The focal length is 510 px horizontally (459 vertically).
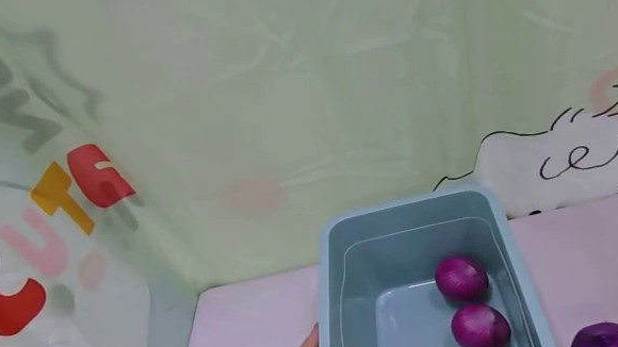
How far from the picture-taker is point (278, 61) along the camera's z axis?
580 mm

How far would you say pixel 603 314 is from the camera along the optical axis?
1.940 ft

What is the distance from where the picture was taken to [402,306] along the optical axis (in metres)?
0.70

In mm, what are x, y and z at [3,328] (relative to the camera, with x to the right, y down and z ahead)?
(-301, 172, 538)

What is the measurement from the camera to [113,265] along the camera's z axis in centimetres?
71.1

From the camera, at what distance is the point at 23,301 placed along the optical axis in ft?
1.85

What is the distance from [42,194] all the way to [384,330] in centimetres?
46.3

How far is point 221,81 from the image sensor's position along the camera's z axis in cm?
60.7

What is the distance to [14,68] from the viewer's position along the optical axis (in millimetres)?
627

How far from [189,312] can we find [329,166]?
38.0 cm

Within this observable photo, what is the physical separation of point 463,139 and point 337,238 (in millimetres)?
212

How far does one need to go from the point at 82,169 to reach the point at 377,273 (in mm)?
424

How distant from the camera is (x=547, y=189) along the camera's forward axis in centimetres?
75.3

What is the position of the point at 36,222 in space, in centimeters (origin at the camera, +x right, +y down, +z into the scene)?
(-30.1, 6.4, 61.4)

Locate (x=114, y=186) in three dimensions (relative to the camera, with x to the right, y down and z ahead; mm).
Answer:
(-265, 23, 751)

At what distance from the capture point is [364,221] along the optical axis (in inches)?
25.90
